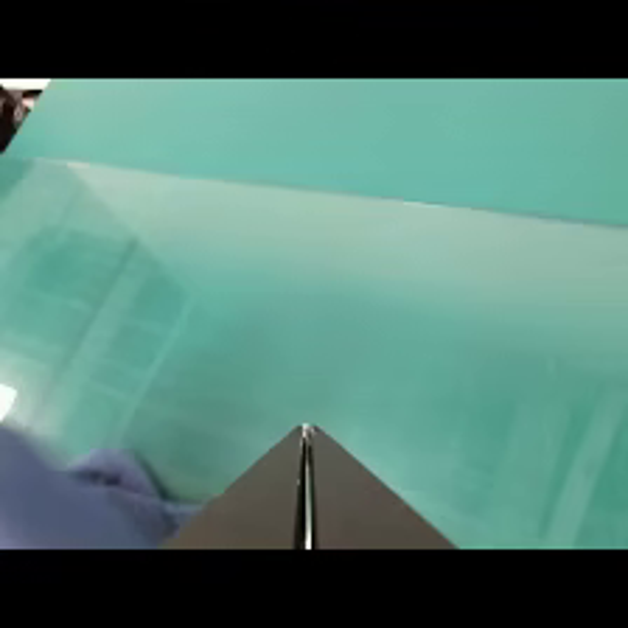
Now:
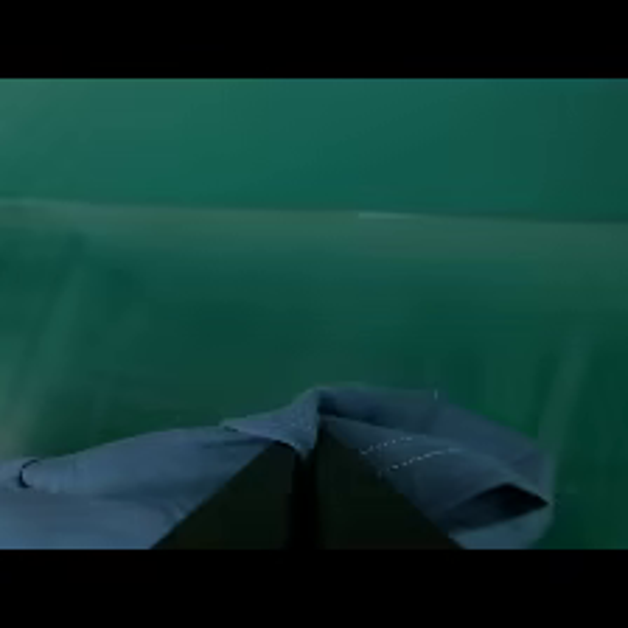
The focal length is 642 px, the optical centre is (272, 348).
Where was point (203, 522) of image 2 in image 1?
on the gripper
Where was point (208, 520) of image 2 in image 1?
on the gripper
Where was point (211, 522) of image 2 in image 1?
on the gripper
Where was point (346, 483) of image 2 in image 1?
on the gripper
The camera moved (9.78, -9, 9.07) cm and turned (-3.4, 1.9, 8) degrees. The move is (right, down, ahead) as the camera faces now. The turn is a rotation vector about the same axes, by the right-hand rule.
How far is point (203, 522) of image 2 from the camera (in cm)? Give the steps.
Same point in image 1: it moves with the camera, so can't triangulate
Depth by eye ≈ 11.1 cm
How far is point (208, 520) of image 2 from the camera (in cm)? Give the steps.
Same point in image 1: it moves with the camera, so can't triangulate
Depth by eye ≈ 11.2 cm
